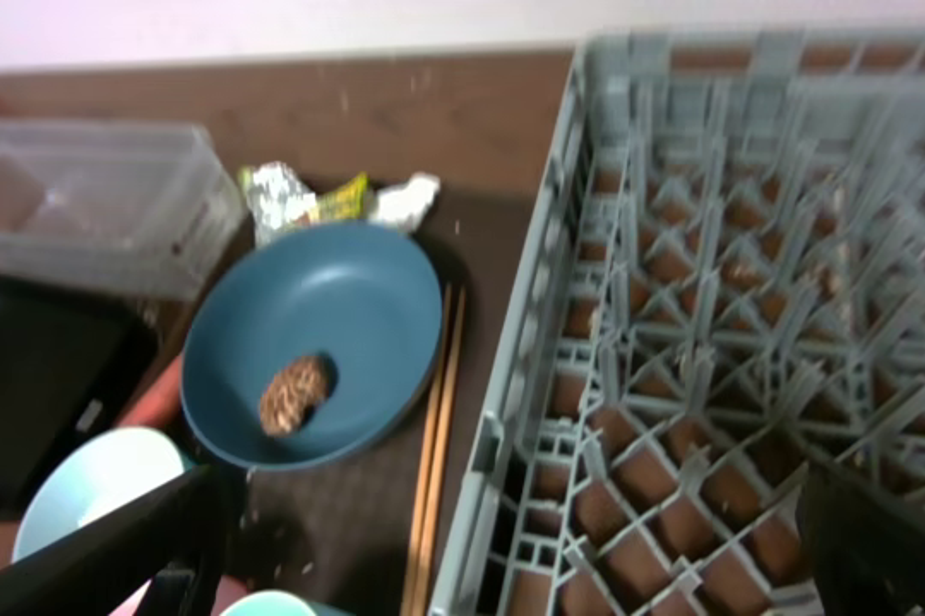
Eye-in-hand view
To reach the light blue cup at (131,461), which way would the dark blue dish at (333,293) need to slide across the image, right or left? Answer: Left
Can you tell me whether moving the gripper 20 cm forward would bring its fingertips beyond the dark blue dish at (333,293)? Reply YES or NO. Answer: NO
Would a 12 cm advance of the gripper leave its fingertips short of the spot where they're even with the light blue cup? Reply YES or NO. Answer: YES
